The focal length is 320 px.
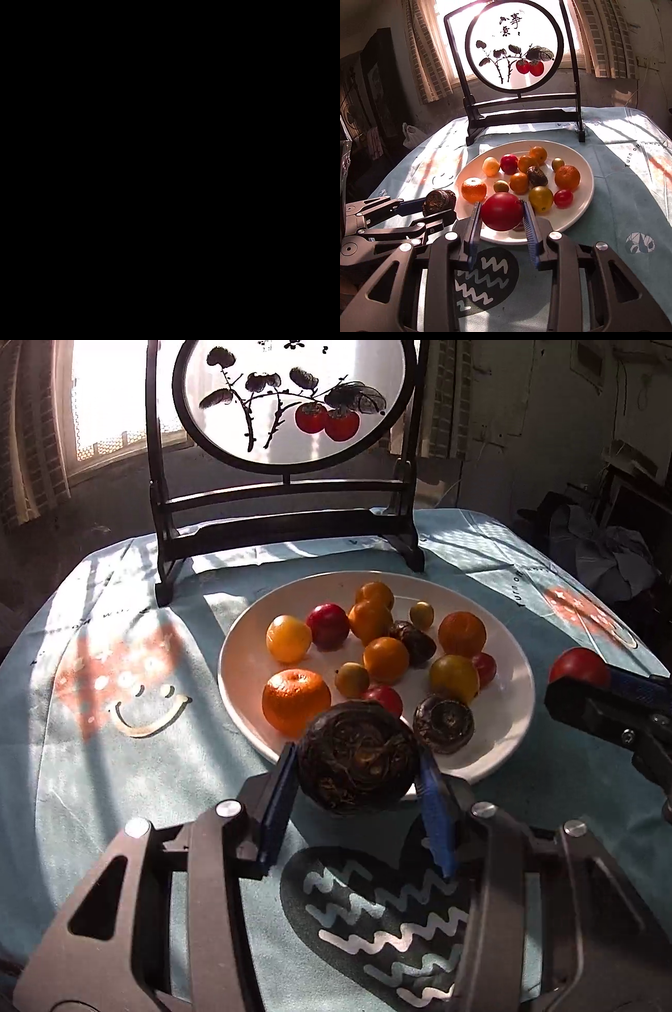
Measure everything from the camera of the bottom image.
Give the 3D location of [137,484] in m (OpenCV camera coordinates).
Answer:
(-0.635, -0.589, 0.718)

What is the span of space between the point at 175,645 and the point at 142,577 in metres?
0.21

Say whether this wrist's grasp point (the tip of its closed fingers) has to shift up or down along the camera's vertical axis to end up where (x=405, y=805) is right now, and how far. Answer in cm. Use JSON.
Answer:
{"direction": "down", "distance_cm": 5.2}

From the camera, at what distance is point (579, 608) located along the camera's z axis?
13.47 inches

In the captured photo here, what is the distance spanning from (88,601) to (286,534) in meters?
0.31

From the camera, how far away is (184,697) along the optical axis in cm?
24.9

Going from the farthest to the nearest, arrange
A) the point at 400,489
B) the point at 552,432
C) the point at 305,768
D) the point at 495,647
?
the point at 552,432 > the point at 400,489 > the point at 495,647 > the point at 305,768

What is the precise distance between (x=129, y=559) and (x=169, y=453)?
0.56m

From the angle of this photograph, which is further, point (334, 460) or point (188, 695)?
point (334, 460)

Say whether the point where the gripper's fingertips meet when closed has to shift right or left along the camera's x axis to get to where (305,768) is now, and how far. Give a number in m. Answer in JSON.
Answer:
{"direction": "left", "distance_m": 0.018}

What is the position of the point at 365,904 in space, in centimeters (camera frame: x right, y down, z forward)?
(1.4, 13.1, 14.7)

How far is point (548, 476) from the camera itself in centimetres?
94.4

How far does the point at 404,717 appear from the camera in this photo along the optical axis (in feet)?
0.77

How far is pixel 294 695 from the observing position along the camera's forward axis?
0.20m

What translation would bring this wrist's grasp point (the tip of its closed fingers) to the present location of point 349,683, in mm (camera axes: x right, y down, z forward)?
(2, -26, 99)

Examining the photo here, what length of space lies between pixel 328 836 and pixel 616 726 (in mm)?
163

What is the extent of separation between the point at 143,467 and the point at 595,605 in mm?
1188

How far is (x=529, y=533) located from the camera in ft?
3.22

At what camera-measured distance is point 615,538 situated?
78.7cm

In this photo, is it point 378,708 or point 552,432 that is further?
point 552,432

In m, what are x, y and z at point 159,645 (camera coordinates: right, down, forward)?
(-0.179, -0.029, 0.285)

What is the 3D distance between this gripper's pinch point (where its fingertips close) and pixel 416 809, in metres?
0.09

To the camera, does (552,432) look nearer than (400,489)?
No

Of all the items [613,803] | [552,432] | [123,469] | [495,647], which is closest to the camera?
[613,803]

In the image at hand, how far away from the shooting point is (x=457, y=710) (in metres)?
0.21

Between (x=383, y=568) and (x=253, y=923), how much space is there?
0.42m

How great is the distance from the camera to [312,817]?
18.5cm
